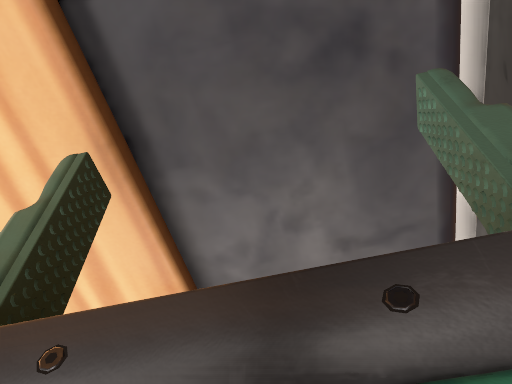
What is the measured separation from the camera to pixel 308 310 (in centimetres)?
6.1

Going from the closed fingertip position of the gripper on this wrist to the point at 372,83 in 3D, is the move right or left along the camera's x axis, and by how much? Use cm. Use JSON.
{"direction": "right", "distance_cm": 4.9}

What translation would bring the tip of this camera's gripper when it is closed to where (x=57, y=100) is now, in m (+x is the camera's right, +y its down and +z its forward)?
(-0.073, -0.016, 0.015)

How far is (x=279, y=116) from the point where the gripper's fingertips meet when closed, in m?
0.043

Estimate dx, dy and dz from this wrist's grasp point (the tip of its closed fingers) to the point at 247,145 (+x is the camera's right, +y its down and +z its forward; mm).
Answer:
(-2, -3, 47)

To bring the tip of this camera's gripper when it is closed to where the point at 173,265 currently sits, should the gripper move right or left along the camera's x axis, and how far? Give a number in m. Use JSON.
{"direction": "left", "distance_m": 0.039}

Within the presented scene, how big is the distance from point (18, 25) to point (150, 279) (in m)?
0.128

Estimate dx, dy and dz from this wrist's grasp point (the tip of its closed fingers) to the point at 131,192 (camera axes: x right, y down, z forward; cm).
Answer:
(-5.2, 1.8, 4.2)

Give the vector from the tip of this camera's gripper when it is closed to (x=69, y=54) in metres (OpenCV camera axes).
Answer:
(-0.065, -0.031, 0.008)

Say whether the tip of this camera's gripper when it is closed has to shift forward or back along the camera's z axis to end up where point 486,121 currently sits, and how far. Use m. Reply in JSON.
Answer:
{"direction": "back", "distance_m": 0.045}

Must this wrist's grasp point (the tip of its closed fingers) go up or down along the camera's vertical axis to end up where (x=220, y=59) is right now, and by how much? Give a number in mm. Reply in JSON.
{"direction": "up", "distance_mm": 34}

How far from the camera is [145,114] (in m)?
0.189

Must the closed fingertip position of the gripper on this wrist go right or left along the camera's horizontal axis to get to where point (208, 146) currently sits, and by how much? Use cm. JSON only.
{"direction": "left", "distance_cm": 2.0}

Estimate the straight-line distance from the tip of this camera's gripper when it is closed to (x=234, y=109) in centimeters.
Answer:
4.1

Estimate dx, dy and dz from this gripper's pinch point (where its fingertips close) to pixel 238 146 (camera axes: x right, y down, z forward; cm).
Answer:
(-0.6, -0.2, 4.7)

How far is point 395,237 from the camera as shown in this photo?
0.763ft

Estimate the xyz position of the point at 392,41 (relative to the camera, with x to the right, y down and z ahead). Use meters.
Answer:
(0.053, -0.058, 0.172)

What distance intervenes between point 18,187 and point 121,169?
1.81 inches

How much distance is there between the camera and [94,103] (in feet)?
0.561

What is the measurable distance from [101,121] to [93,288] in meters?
0.097
